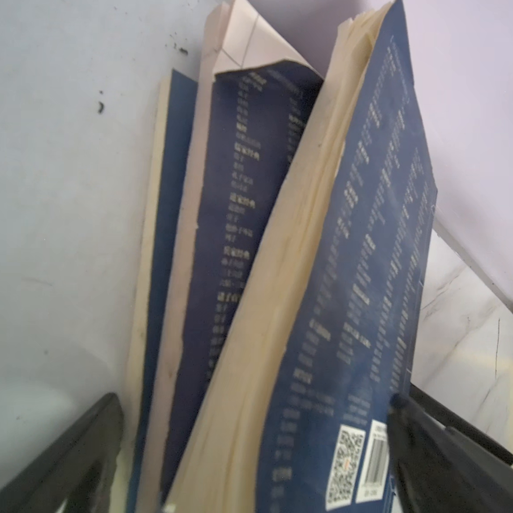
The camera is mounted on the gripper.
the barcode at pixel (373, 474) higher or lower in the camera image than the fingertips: Lower
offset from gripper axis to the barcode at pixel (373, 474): Right: 5.3 cm, down: 6.0 cm
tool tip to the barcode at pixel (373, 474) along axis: 1.5 cm
